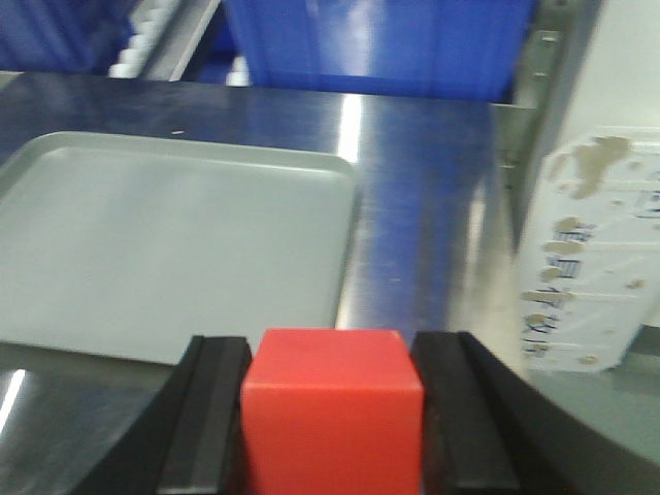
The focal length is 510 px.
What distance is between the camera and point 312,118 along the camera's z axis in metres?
0.559

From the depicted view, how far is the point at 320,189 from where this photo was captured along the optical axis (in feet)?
1.529

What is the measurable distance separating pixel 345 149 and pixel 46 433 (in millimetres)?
344

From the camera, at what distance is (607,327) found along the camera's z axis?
1.078 m

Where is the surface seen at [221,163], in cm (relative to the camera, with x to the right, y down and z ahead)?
(-10.3, -6.1, 49.1)

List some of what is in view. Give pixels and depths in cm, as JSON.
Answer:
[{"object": "steel tabletop", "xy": [433, 206], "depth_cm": 45.2}, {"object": "red block", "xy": [332, 418], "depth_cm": 9.1}, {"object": "worn label", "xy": [564, 248], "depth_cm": 94.0}]

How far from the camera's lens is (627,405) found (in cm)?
113.3

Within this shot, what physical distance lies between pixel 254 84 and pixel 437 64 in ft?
0.696

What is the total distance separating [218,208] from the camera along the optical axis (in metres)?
0.452

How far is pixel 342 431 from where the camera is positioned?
0.301 feet

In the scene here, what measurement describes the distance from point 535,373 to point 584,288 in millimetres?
300

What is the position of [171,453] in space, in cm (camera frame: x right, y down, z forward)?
(-2.4, 3.4, 7.8)

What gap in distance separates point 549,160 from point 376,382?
820mm

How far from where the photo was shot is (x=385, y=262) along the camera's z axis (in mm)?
408

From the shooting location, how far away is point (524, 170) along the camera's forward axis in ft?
2.608

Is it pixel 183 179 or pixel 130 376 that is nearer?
pixel 130 376

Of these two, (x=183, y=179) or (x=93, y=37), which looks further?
(x=93, y=37)

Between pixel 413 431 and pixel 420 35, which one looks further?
pixel 420 35
